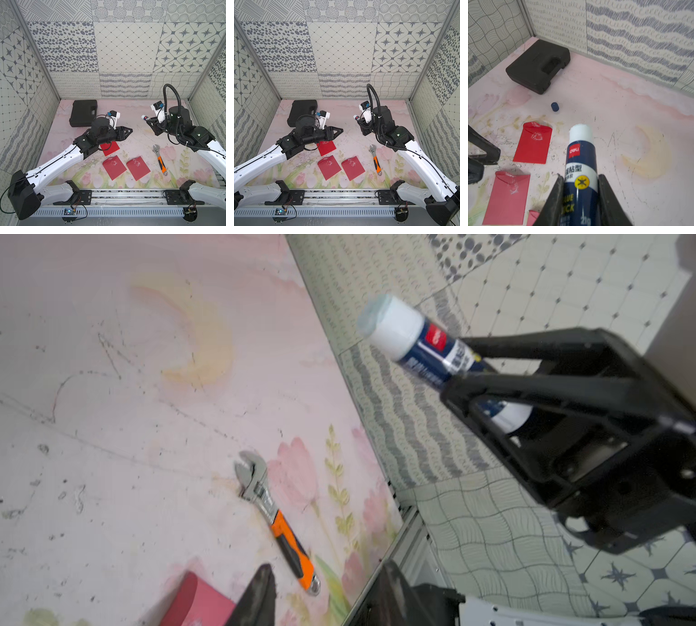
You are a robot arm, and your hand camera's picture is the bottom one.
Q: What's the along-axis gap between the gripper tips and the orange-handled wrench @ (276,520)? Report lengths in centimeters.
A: 23.5
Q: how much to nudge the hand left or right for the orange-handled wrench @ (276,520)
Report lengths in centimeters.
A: 6.8 left
